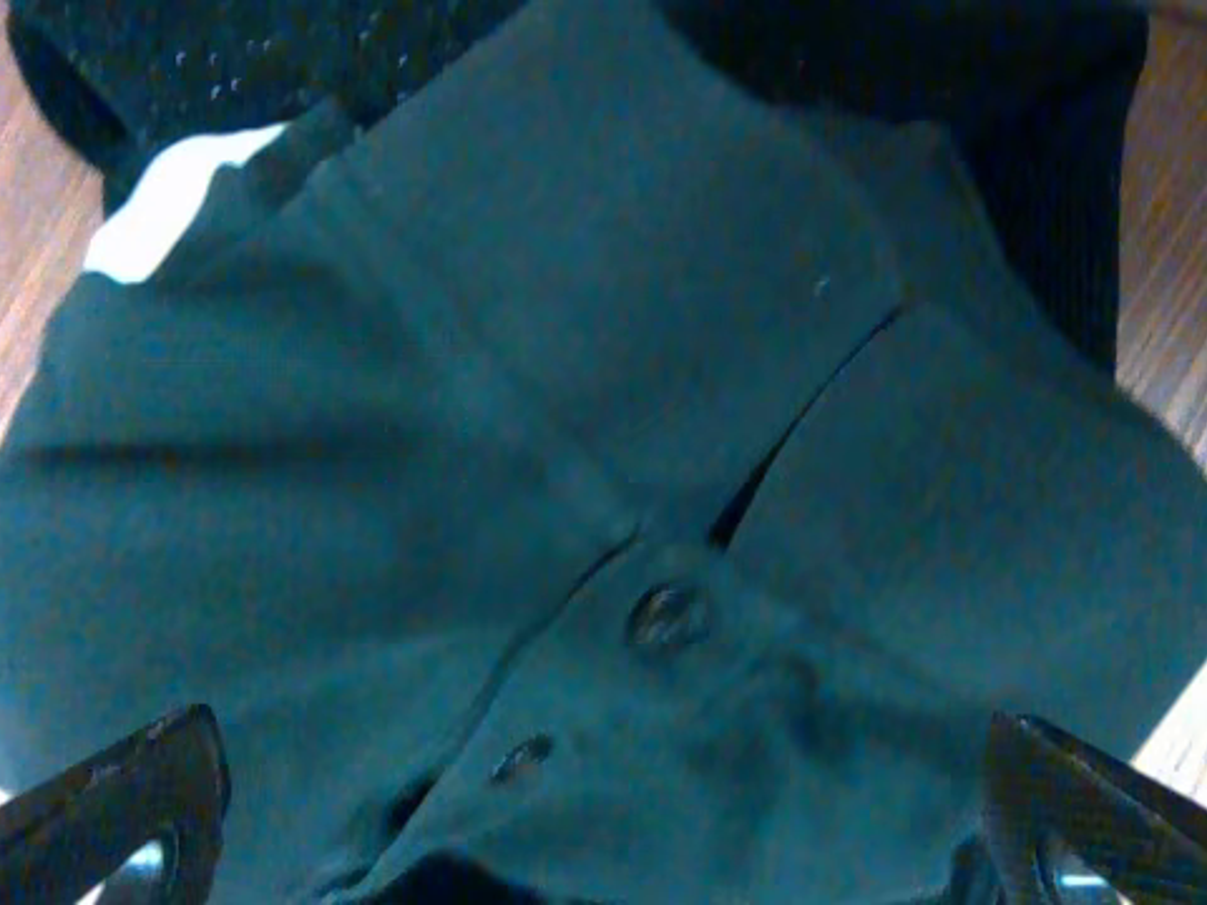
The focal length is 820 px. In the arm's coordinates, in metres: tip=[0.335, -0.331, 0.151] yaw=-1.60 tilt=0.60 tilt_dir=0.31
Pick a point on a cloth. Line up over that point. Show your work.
Cloth: at (152, 74)
Spot straight below the gripper: (736, 633)
Gap right in the image ≈ -0.166 m
Gap up in the image ≈ 0.164 m
Image right, in the arm's axes = (cos(yaw), sin(yaw)) = (cos(-1.60), sin(-1.60)) = (-0.029, -1.000)
Image up, in the arm's axes = (-sin(yaw), cos(yaw)) = (1.000, -0.029)
Move = gap right × image right + gap up × image up = -0.166 × (-0.029, -1.000) + 0.164 × (1.000, -0.029) = (0.169, 0.161) m
Target = tip + move = (0.335, -0.331) + (0.169, 0.161) = (0.504, -0.170) m
Distance to move = √(0.169² + 0.161²) = 0.233 m
Already lined up (within 0.02 m)? 0.233 ≥ 0.02, so no
